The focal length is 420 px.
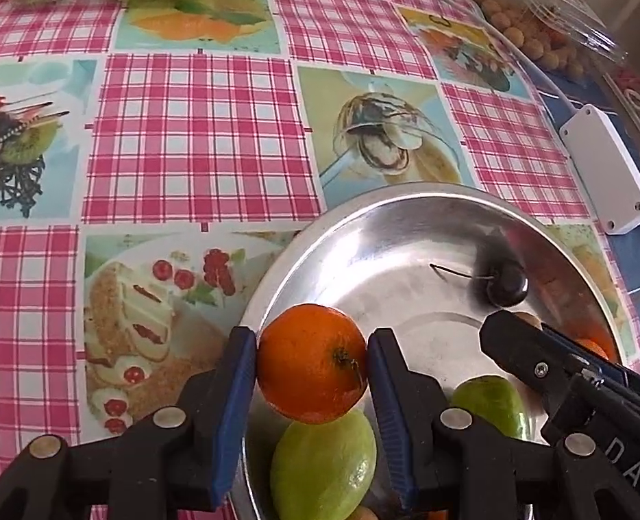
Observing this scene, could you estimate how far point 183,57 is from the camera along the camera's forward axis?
237mm

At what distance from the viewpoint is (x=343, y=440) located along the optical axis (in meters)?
0.146

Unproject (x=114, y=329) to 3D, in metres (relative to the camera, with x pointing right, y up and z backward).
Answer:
(-0.089, -0.032, -0.165)

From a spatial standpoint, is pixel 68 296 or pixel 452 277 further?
pixel 452 277

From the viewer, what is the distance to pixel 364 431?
15.1 cm

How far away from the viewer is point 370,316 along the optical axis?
0.675 ft

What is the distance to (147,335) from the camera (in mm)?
169

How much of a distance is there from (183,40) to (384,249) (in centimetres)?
18.9

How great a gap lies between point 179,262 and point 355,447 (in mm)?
111

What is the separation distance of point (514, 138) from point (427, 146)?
0.100m

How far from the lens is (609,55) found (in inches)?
14.25

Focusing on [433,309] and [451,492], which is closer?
[451,492]

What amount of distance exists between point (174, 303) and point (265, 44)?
0.189 metres

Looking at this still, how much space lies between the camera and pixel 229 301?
188 millimetres

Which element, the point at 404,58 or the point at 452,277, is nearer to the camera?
the point at 452,277

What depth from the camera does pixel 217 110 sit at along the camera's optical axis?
9.04 inches

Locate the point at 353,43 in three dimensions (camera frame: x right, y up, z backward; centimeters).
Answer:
(2.7, 16.5, -29.1)

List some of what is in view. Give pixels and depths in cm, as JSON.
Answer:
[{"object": "steel bowl", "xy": [368, 238], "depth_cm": 20.3}, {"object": "orange tangerine", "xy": [312, 363], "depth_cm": 11.9}, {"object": "checked tablecloth", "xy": [197, 129], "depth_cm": 22.0}]
